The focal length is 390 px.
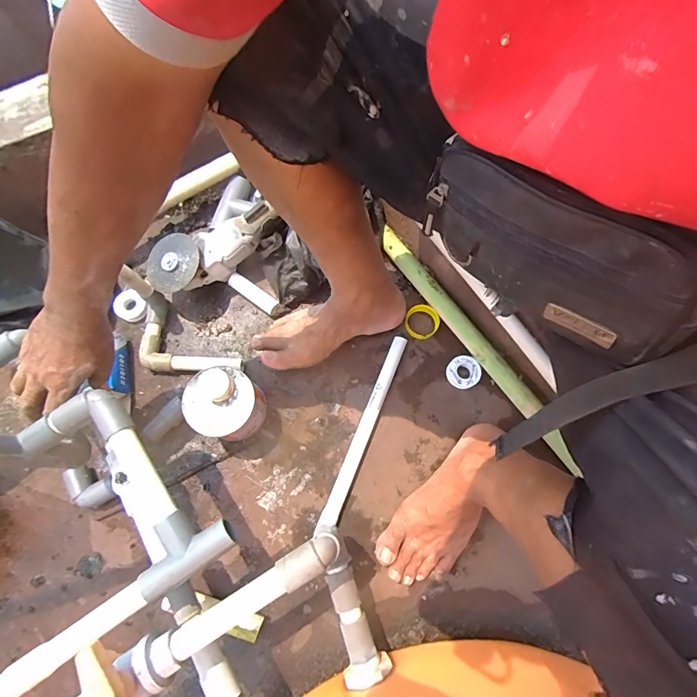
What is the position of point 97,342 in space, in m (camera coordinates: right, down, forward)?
(-0.288, -0.006, 0.447)

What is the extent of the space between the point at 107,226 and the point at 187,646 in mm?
400

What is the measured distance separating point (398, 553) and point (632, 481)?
38.5 cm

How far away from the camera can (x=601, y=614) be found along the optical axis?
22.9cm

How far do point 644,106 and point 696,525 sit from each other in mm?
192

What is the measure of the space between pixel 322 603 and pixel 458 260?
509 mm

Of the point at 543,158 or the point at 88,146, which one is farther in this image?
the point at 88,146

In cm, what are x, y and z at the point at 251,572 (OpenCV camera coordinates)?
(-14.1, 32.5, 55.9)

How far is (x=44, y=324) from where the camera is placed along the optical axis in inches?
17.05

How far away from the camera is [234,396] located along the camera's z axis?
1.811 feet

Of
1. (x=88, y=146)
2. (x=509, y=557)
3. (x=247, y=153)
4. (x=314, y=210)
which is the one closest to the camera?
(x=88, y=146)

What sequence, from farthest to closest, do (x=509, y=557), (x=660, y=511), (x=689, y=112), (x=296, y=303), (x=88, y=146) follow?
(x=296, y=303) > (x=509, y=557) > (x=88, y=146) > (x=660, y=511) > (x=689, y=112)

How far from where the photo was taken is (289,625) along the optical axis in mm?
539

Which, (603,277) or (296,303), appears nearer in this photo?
(603,277)

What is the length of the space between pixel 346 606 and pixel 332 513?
0.124 metres

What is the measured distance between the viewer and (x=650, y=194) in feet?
0.517

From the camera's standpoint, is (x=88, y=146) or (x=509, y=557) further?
(x=509, y=557)

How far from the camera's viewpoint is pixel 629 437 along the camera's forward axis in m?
0.245

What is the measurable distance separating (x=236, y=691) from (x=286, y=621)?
127 millimetres

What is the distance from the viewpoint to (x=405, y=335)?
2.177ft

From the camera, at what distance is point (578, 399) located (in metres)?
0.276

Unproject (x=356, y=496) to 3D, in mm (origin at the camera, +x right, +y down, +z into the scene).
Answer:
(12, 227, 593)

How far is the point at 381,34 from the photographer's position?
1.025ft
